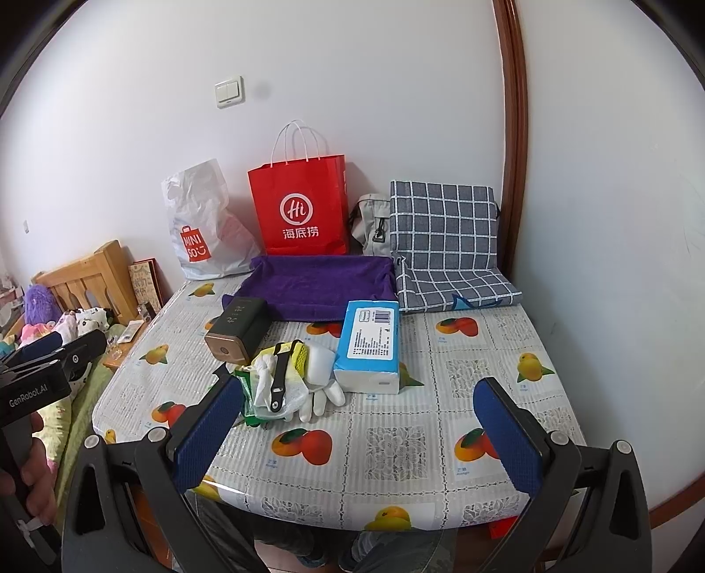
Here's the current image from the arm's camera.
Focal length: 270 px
The image puts pixel (435, 366) at a depth of 42.1 cm.
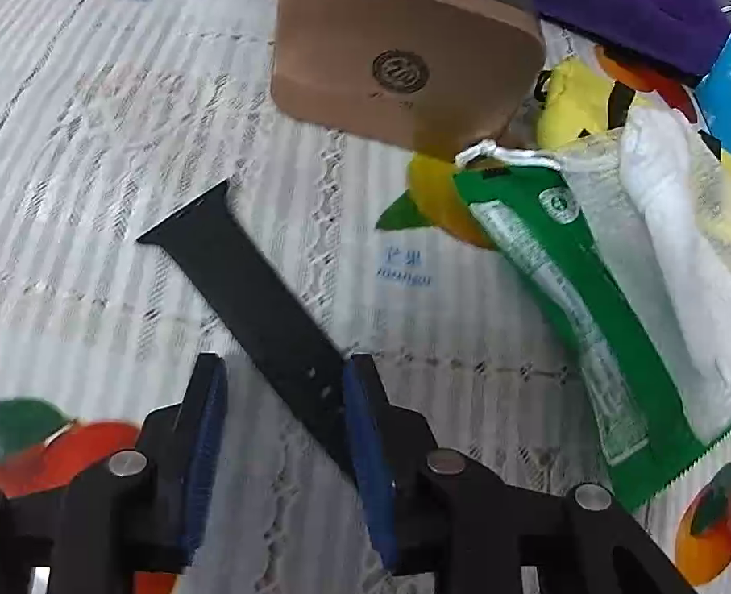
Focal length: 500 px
The image puts pixel (572, 378) at a depth of 15.1 cm.
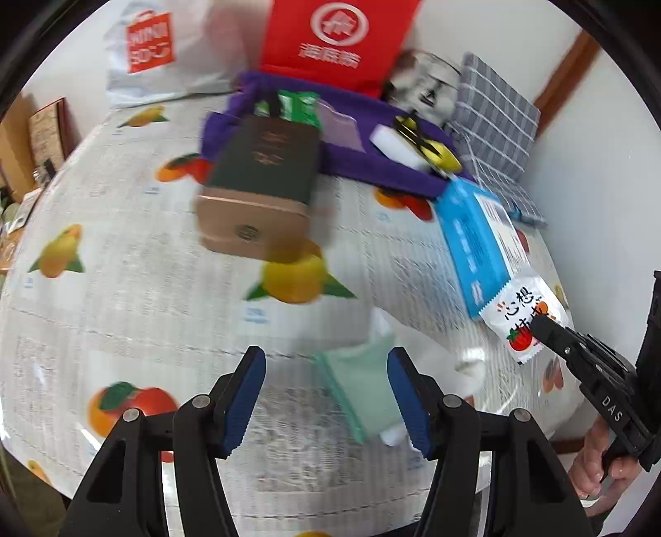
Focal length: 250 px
The image puts pixel (240, 260) at a depth of 19.5 cm.
